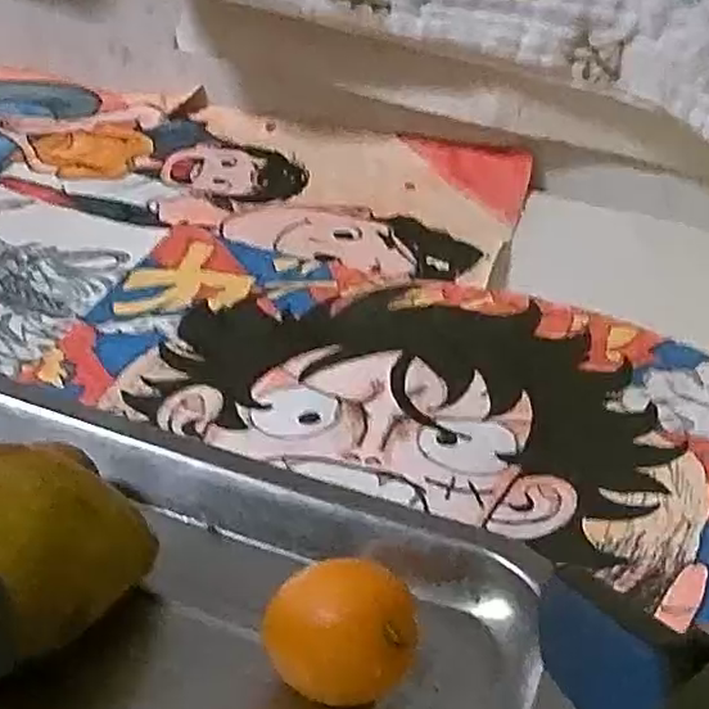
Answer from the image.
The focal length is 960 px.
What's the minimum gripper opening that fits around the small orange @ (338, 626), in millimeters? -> Approximately 34 millimeters.
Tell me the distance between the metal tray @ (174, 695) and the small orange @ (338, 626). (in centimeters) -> Approximately 4.4 centimeters.
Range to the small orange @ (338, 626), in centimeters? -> Approximately 20.0 centimeters.
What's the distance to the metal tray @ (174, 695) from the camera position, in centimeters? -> Approximately 21.2 centimeters.
